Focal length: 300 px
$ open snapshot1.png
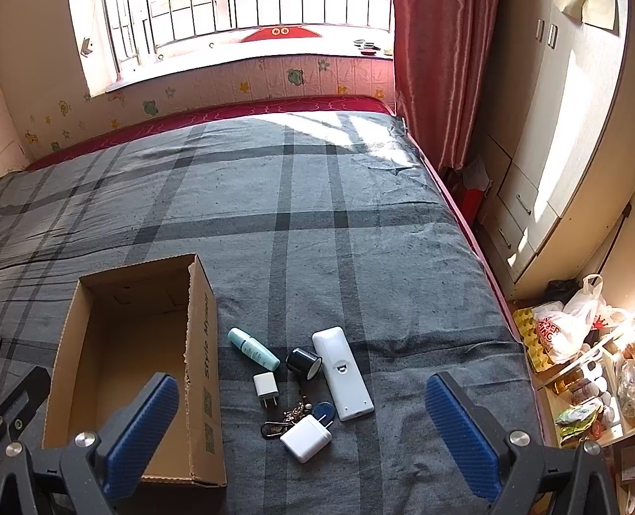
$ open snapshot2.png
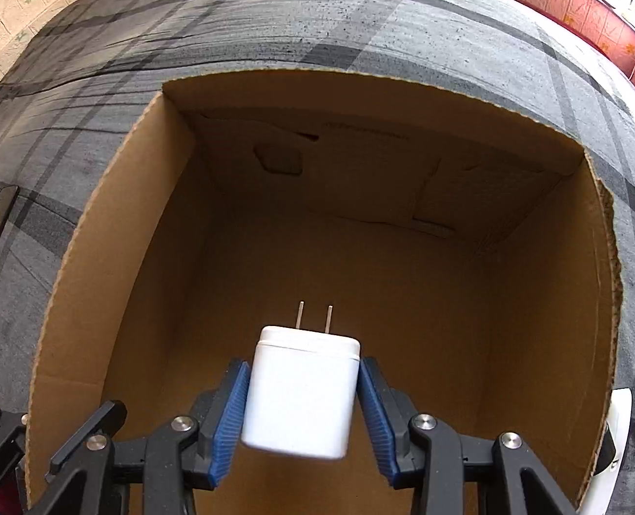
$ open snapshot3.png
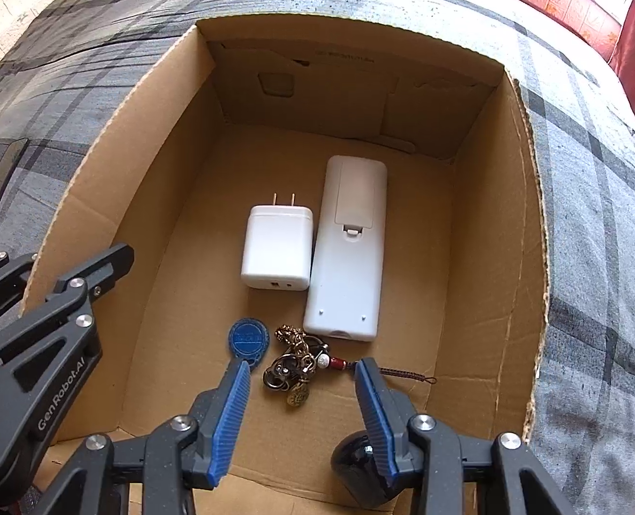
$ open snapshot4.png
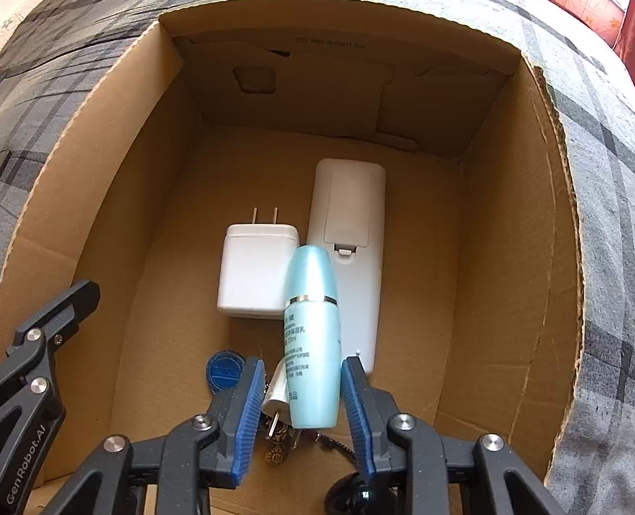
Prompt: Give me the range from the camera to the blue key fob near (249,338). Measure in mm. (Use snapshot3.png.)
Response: about 185 mm

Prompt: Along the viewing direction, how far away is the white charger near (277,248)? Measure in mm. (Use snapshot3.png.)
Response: about 184 mm

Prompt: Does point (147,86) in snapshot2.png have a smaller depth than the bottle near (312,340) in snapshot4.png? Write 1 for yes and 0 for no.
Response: 0

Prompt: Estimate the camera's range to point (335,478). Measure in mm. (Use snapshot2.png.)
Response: about 147 mm

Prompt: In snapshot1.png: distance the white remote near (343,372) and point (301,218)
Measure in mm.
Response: about 337 mm

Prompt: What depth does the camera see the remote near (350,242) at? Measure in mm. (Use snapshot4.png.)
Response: about 168 mm

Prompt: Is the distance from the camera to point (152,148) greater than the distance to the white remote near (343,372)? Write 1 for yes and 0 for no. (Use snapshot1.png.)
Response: 1

